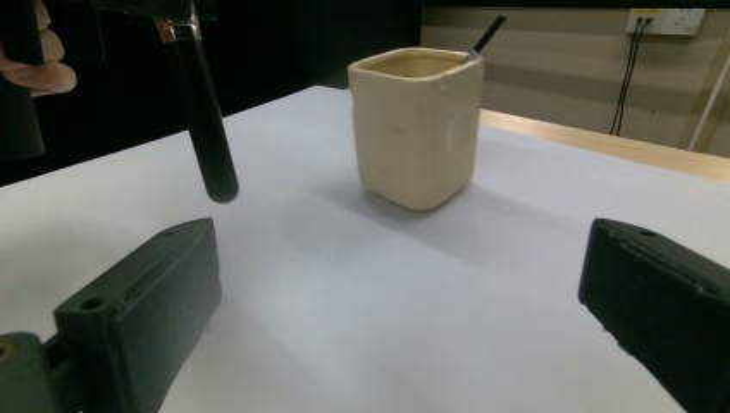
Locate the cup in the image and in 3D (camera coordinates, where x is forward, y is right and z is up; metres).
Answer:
[417, 129], at (0.256, 0.036, 0.052)

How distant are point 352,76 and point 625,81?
130.3cm

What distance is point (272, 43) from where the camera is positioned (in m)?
0.88

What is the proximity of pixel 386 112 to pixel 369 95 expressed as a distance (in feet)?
0.06

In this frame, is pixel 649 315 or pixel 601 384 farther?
pixel 601 384

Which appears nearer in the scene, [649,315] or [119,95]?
[649,315]

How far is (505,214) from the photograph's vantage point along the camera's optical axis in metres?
0.29

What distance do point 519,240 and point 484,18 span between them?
1.42 meters

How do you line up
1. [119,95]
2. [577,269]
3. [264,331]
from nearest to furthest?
[264,331]
[577,269]
[119,95]

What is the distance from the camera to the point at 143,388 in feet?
0.20

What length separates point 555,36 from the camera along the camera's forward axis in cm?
128.7

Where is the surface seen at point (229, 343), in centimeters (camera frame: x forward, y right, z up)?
(21.2, -7.7, -7.8)

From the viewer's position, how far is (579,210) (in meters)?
0.29

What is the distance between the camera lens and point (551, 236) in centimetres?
26.6

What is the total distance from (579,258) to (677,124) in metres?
1.29

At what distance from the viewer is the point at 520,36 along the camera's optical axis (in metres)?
1.36

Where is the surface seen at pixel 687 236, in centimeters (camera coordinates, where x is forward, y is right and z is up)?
(25.3, 22.1, -2.1)

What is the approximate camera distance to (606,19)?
3.834 ft
